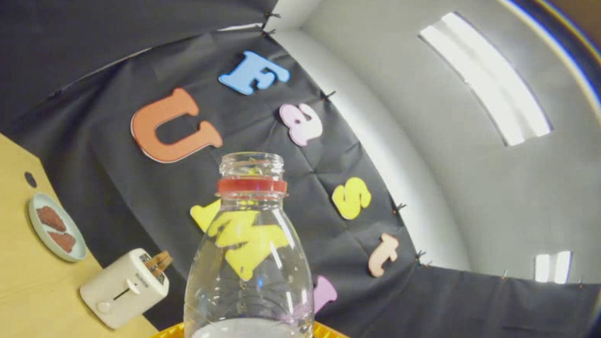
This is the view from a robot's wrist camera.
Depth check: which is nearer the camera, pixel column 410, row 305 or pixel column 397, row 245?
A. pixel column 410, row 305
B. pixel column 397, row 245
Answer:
A
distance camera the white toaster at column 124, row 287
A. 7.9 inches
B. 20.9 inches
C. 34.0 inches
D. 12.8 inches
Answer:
D
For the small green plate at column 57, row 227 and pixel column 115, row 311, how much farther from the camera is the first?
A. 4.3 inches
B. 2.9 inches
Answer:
B
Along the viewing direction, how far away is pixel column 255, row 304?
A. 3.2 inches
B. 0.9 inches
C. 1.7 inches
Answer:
A
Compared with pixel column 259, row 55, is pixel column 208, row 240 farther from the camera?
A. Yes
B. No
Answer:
B
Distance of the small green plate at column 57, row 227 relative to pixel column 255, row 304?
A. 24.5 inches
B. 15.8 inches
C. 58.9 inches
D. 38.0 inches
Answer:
A
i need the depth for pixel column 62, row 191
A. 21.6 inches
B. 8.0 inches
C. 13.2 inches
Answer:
A
